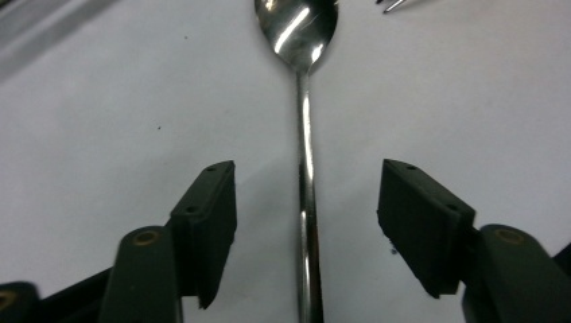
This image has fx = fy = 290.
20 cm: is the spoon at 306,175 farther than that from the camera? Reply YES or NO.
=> NO.
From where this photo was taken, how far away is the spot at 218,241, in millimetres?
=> 76 mm.
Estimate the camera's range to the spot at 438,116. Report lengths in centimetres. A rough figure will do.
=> 14 cm.
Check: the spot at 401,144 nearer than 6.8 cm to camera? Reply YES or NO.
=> NO.
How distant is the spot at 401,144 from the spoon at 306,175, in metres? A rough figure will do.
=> 0.05 m.
